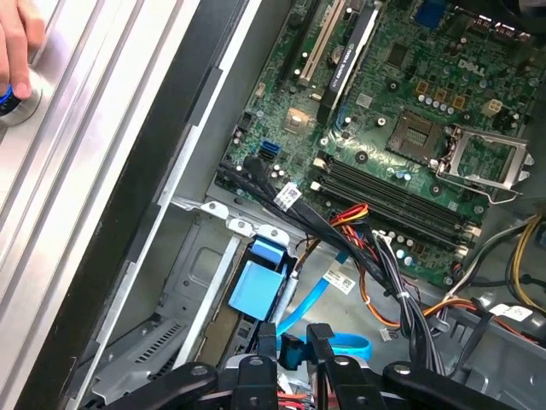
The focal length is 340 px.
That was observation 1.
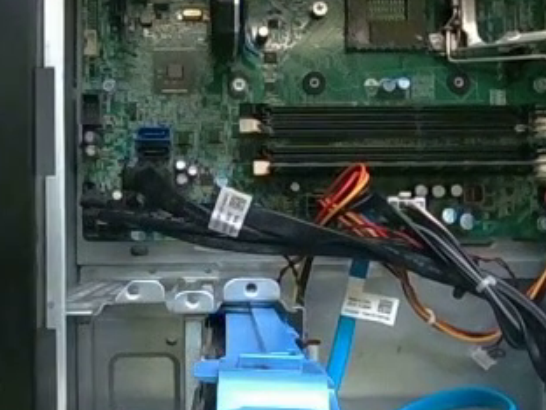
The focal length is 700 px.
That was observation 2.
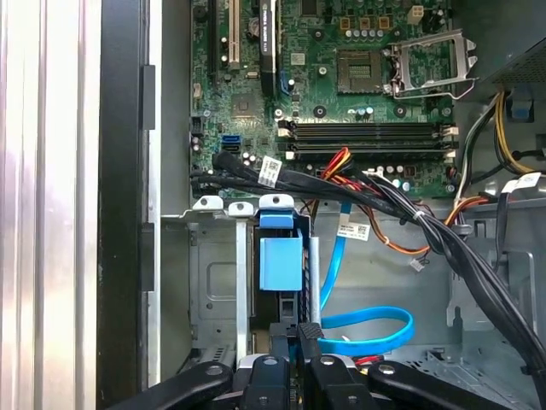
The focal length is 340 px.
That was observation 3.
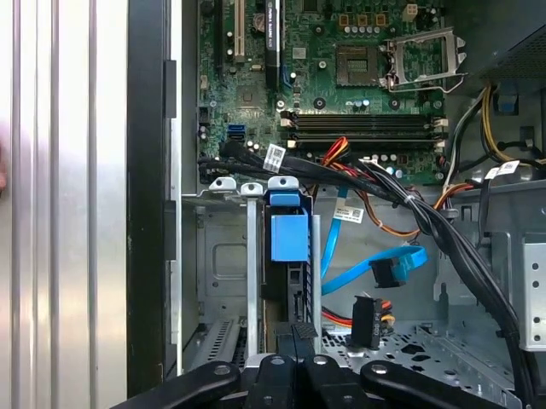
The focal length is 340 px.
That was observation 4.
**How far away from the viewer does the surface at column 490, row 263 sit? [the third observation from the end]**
36.7 cm

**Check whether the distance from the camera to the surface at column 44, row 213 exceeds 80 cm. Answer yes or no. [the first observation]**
no

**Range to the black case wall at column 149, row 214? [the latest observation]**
17.5 cm

